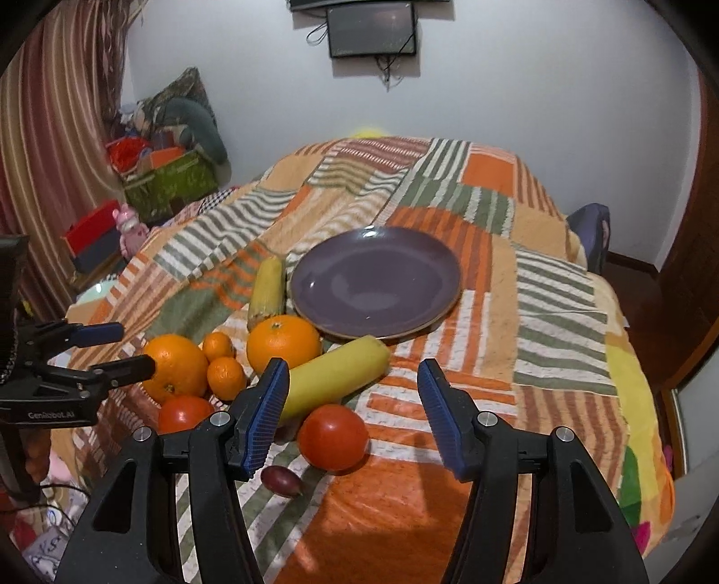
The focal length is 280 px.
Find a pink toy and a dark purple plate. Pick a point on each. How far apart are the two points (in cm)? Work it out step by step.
Pink toy: at (133, 232), depth ≈ 75.0 cm
Dark purple plate: at (383, 282), depth ≈ 31.4 cm
Gap across the image ≈ 84.7 cm
Depth gap = 75.0 - 31.4 = 43.6 cm
Straight-line distance = √(gap across the image² + depth gap²) = √(84.7² + 43.6²) = 95.3 cm
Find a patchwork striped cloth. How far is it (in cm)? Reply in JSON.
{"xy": [533, 337], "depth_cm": 23.2}
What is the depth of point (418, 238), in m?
0.35
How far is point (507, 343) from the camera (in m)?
0.23
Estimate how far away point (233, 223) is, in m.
0.46
